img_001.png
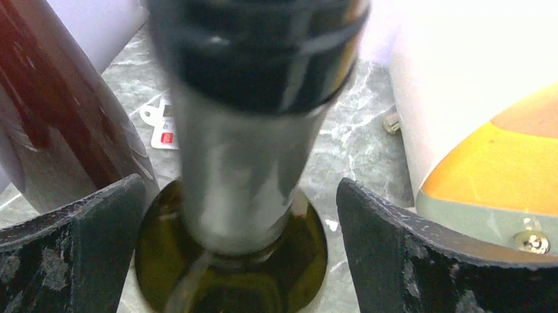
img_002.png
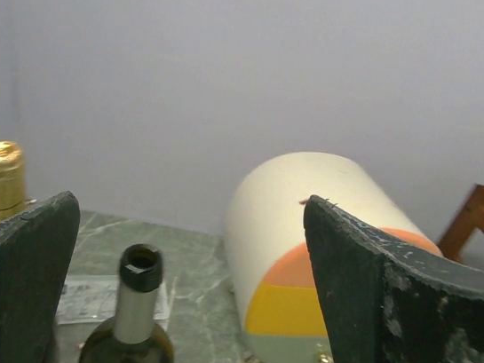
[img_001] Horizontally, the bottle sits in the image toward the left.
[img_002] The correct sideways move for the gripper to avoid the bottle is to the right.
